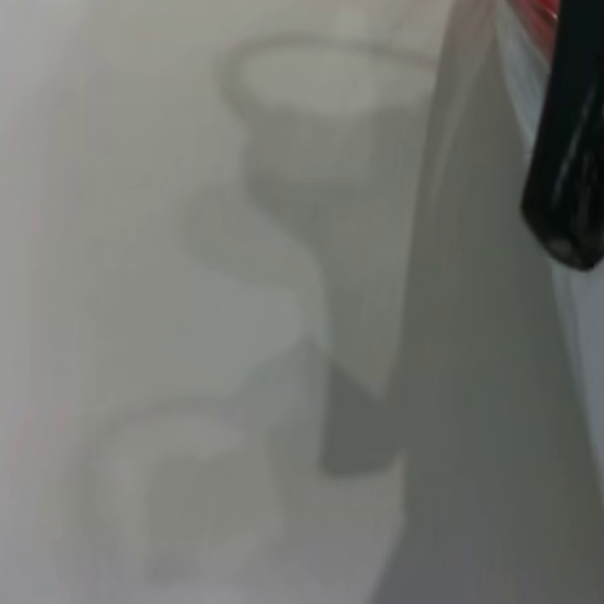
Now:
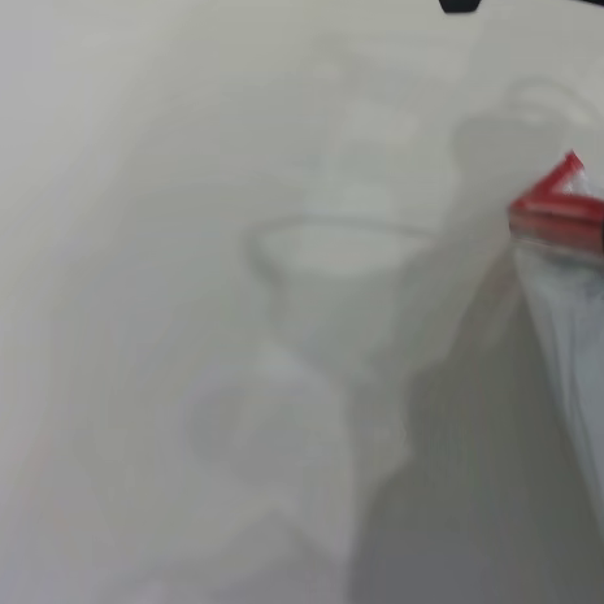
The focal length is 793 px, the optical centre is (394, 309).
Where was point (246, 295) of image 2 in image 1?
[183, 70]
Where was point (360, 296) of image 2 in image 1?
[319, 73]
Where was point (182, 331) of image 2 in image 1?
[108, 113]
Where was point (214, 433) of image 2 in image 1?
[152, 230]
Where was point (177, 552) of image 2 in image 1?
[114, 360]
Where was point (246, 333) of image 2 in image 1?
[184, 115]
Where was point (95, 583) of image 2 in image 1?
[21, 394]
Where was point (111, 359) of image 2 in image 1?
[24, 144]
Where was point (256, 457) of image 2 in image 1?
[201, 258]
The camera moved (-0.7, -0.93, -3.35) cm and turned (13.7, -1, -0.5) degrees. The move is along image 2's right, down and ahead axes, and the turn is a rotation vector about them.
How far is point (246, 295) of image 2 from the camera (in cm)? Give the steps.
Same point in image 1: (183, 70)
Lens distortion: small
Corrected for the turn = (183, 70) rotated by (-13.7, 1, 0.5) degrees = (207, 265)
Disparity in x = 207 - 246 = -39 px
Pixels from centre = 207 - 394 = -187 px
Depth = (focal length * move right - pixels from centre * move ahead) / disparity = (793 * (-0.7) - (-187) * (-3.35)) / (-39) = (-555.1 - 626.45) / (-39) = -1181.55 / (-39) = 30.3 cm
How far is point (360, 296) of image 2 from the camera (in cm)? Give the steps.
Same point in image 1: (319, 73)
Lens distortion: small
Corrected for the turn = (319, 73) rotated by (-13.7, 1, 0.5) degrees = (337, 269)
Disparity in y = 269 - 296 = -27 px
Pixels from centre = 269 - 309 = -40 px
Depth = (focal length * move down - pixels from centre * move ahead) / disparity = (793 * (-0.93) - (-40) * (-3.35)) / (-27) = (-737.49 - 134) / (-27) = -871.49 / (-27) = 32.3 cm
